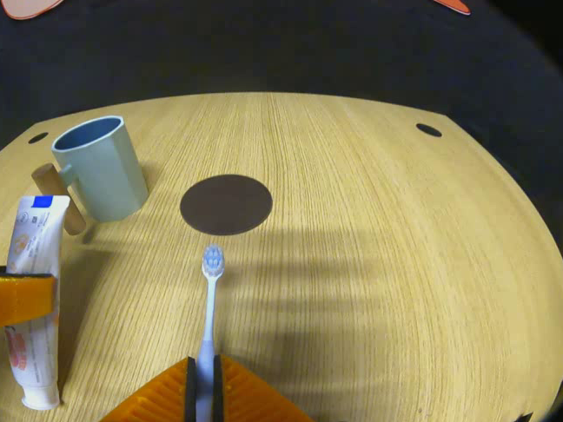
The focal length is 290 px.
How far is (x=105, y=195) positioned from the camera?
0.21 metres

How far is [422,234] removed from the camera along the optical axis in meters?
0.25

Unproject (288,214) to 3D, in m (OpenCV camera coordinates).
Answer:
(0.007, 0.004, 0.253)

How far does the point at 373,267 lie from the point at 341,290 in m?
0.04

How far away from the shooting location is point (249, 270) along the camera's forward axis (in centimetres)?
20.3

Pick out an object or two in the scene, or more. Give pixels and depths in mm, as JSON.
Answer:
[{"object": "worktop", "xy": [380, 271], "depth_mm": 213}]

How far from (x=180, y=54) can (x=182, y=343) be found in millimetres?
550

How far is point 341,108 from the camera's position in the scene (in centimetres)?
47.7

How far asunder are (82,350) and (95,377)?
0.084 feet

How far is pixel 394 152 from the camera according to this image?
0.37m

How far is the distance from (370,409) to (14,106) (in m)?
0.89

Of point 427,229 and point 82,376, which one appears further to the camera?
point 427,229

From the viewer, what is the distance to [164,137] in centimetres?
36.2

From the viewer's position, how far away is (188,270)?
196 millimetres

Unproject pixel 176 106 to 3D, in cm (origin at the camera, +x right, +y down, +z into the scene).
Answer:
(-18.0, -22.9, 46.2)

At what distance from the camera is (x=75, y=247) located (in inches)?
7.86

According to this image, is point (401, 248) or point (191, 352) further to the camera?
point (401, 248)

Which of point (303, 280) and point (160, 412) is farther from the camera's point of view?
point (303, 280)
